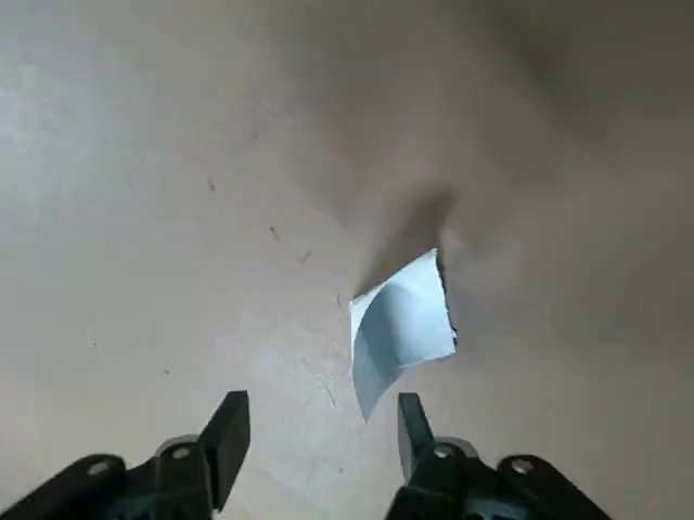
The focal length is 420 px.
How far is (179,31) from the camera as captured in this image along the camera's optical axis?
0.174 m

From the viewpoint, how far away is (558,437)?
226 millimetres

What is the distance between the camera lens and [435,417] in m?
0.233

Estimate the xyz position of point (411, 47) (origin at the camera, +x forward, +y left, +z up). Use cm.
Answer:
(16.3, -2.5, 8.4)

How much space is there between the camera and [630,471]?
0.747 feet

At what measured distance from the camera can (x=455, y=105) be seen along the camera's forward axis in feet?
0.553

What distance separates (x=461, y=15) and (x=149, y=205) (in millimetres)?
164

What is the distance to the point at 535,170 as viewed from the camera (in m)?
0.174

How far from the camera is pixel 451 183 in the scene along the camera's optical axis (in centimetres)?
18.1

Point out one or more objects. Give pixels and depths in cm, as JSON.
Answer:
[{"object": "paper", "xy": [403, 322], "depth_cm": 20.8}]

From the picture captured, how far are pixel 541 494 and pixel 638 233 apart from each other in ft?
0.447

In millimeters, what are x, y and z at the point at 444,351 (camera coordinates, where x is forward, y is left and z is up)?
(213, -49, -46)

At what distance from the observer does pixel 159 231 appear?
21.4 centimetres

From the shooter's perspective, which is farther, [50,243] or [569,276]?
[50,243]

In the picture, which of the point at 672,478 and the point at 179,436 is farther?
the point at 179,436

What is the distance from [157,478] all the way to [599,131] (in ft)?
0.615

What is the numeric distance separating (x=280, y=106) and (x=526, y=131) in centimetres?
10.3

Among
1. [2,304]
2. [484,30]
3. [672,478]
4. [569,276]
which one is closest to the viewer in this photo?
[484,30]
